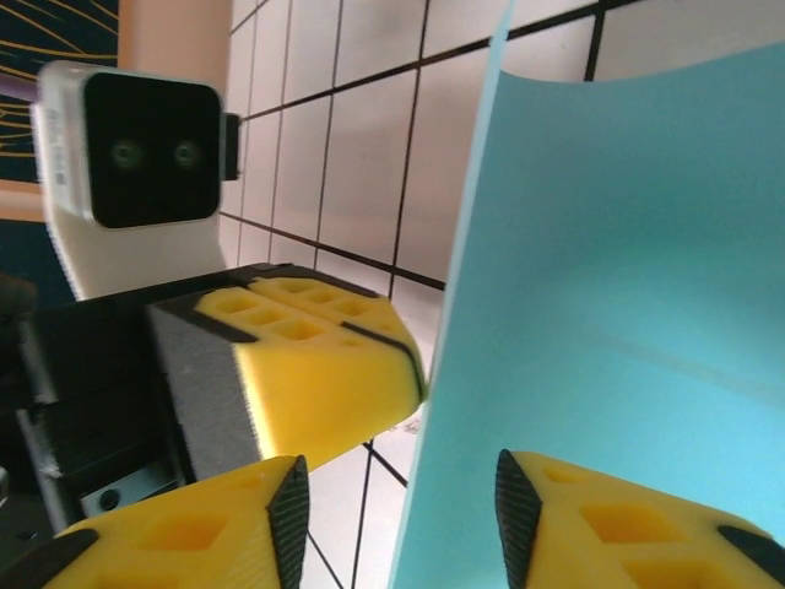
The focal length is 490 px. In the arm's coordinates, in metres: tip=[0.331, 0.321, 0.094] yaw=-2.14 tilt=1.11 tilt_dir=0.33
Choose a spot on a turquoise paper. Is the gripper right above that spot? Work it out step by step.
Turquoise paper: at (611, 342)
Going straight down, the gripper lands at: (647, 436)
Gap right in the picture ≈ -0.009 m
Gap up in the picture ≈ 0.027 m
Picture right, in the arm's axes = (cos(yaw), sin(yaw)) = (cos(-2.14), sin(-2.14)) = (-0.539, -0.842)
Picture up, in the arm's axes = (-sin(yaw), cos(yaw)) = (0.842, -0.539)
Move = gap right × picture right + gap up × picture up = -0.009 × (-0.539, -0.842) + 0.027 × (0.842, -0.539) = (0.028, -0.007) m
New position = tip + move = (0.331, 0.321) + (0.028, -0.007) = (0.359, 0.314) m
Length of the move = √(0.028² + (-0.007)²) = 0.029 m
Lined up (within 0.02 m)? 0.029 ≥ 0.02, so no
